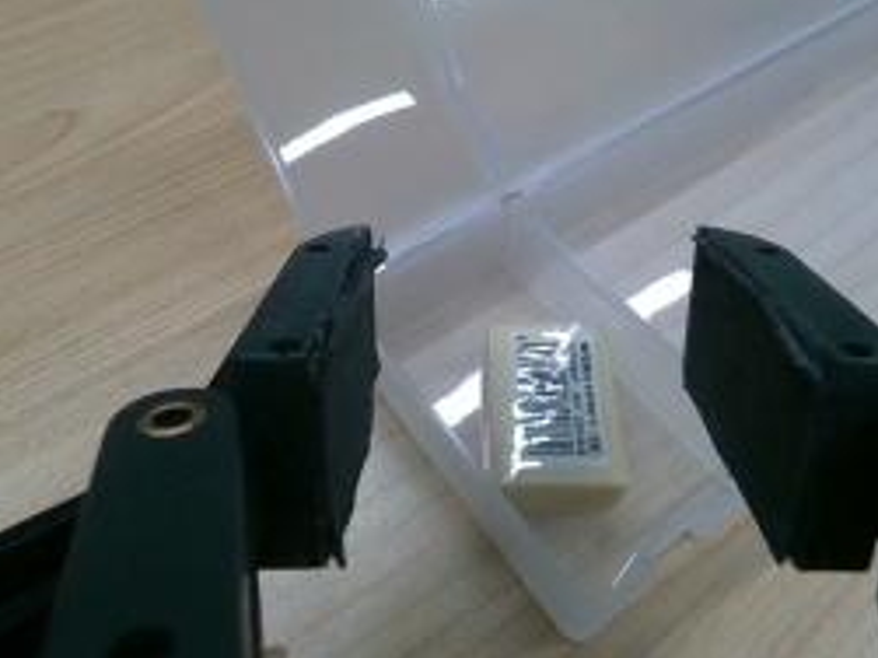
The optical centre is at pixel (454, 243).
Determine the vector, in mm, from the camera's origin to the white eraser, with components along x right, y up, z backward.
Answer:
(18, -30, -135)
